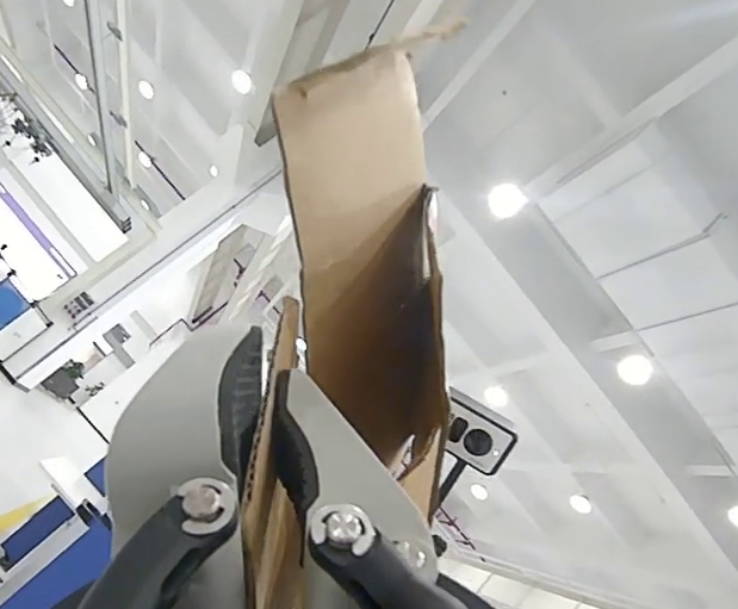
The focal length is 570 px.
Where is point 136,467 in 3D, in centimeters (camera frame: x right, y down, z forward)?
(-4.0, 2.8, 9.3)

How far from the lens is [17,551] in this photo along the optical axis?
2526 mm

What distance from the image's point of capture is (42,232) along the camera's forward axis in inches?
239.84

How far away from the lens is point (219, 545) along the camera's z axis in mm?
79

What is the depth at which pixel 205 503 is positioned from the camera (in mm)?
81

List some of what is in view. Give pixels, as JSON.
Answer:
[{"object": "flattened brown carton", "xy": [364, 274]}]

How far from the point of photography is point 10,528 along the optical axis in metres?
2.934

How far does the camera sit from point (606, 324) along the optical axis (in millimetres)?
4424

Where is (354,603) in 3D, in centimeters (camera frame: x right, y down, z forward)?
(-0.2, 4.3, 7.8)

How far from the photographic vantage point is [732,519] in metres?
4.583

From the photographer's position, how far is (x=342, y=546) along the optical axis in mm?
82
